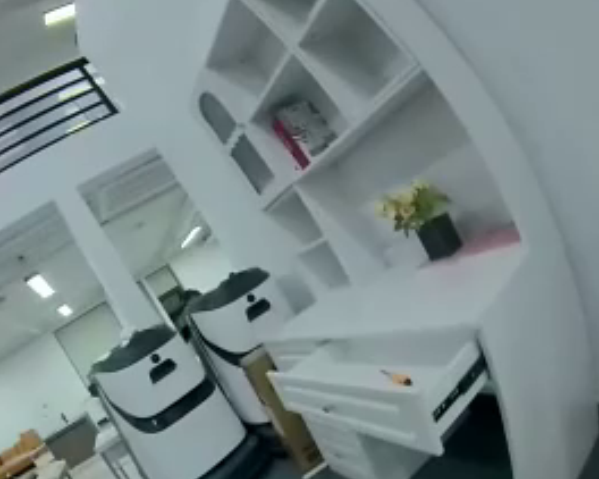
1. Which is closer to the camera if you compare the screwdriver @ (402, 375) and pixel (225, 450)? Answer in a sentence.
In this photo, of the screwdriver @ (402, 375) and pixel (225, 450), the one closer to the camera is the screwdriver @ (402, 375).
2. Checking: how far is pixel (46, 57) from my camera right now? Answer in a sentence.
Pixel (46, 57) sits 318.6 centimetres from the camera.
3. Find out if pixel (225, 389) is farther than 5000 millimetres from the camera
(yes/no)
no
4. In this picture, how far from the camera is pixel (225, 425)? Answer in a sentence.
Pixel (225, 425) has a depth from the camera of 176.0 centimetres.
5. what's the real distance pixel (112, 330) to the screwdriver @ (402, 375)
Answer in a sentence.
The segment joining pixel (112, 330) and the screwdriver @ (402, 375) has a length of 561.9 centimetres.
